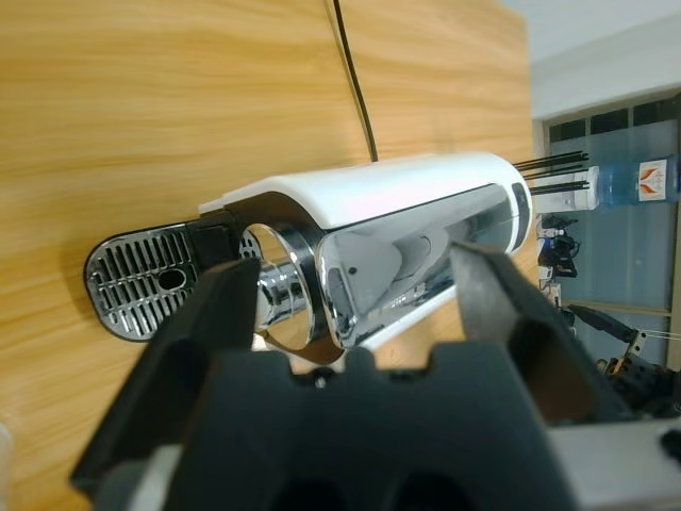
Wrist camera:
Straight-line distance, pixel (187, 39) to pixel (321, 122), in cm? 15.0
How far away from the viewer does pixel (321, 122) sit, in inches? 14.6
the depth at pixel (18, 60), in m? 0.199
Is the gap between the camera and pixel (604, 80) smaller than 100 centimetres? No.
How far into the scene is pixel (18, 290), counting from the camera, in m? 0.211
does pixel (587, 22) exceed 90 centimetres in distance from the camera Yes.
